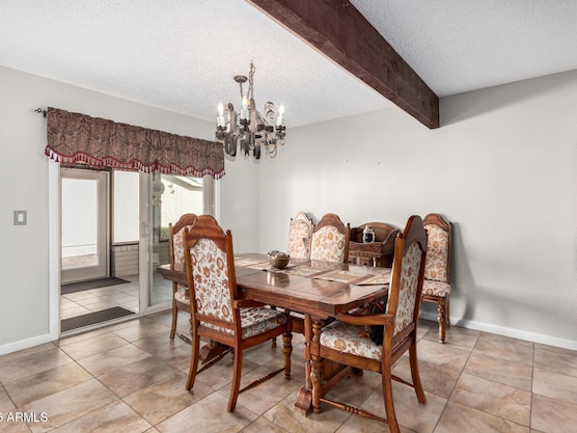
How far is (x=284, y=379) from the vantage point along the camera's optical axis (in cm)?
229

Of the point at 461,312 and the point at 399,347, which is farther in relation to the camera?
the point at 461,312

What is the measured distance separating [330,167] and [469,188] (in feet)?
5.60

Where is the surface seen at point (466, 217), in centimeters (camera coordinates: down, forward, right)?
(1, 321, 181)

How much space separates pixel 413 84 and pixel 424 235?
1514 millimetres

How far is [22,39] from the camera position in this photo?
241 cm

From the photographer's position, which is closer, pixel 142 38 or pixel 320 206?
pixel 142 38

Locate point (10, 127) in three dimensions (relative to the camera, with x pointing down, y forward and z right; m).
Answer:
(-0.76, 2.91, -2.35)

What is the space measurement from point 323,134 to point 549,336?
3.26 metres

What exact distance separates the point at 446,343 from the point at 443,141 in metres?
1.99

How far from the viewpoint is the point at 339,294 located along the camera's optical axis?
183 cm

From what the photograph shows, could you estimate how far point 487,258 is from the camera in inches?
122

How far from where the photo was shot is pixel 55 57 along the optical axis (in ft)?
8.77

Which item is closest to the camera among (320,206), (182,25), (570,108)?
(182,25)

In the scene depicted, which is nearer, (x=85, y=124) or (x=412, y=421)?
(x=412, y=421)

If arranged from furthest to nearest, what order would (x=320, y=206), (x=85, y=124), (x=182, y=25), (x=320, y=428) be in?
(x=320, y=206) → (x=85, y=124) → (x=182, y=25) → (x=320, y=428)

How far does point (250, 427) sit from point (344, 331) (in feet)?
2.37

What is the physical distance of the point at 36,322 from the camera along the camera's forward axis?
10.1ft

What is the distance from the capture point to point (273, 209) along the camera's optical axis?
495cm

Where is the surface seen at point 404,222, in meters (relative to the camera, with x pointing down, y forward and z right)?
(0.07, 3.65, 1.32)

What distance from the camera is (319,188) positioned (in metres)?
4.40

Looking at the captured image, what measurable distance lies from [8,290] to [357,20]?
3.47 metres

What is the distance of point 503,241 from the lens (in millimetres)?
3008
